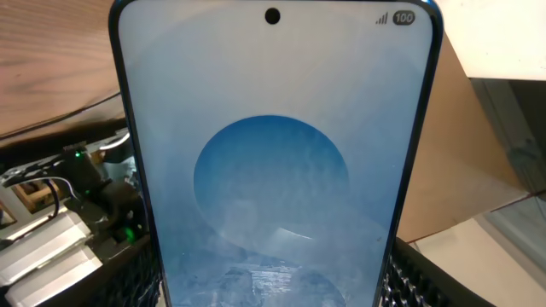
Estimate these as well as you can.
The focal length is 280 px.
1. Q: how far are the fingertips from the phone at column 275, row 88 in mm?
From the end effector fingertips to the phone it is 57 mm.
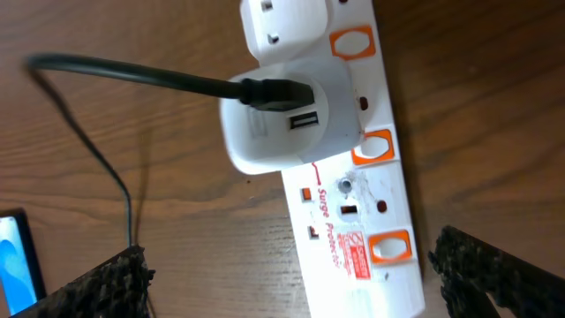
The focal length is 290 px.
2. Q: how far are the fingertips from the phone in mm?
From the end effector fingertips to the phone it is 393 mm.
